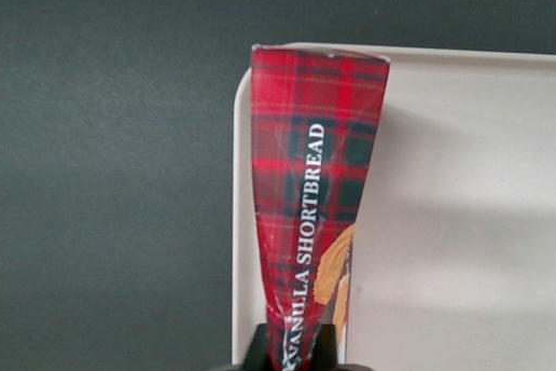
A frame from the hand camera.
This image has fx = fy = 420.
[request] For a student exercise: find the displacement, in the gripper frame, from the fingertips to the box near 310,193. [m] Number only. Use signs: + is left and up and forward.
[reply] -0.008, +0.063, -0.033
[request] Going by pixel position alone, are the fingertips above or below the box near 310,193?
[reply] below
